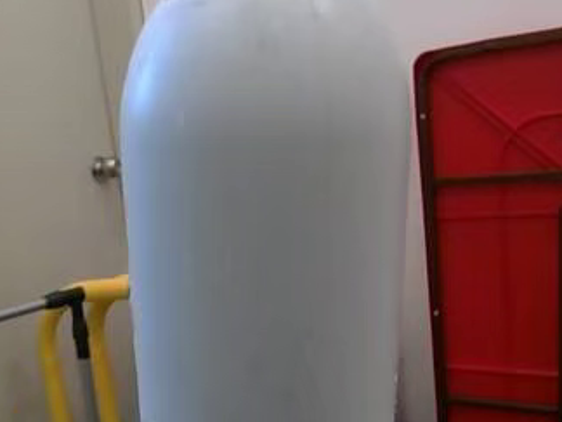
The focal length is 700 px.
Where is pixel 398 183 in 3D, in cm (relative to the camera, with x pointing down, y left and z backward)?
(-0.2, -1.1, -6.7)

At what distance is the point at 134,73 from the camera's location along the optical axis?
0.066m

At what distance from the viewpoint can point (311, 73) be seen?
6.1 cm

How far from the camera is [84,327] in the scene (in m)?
1.050

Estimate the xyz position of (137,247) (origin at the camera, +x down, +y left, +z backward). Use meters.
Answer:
(0.003, 0.013, -0.064)

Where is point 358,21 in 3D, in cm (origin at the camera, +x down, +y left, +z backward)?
(-1.7, -0.7, -6.5)

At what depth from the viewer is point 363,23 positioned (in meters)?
0.065

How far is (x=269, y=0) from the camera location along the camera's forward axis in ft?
0.205

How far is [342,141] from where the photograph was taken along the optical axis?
62mm

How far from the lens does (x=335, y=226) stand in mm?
62

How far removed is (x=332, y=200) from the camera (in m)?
0.062

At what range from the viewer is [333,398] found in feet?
0.197
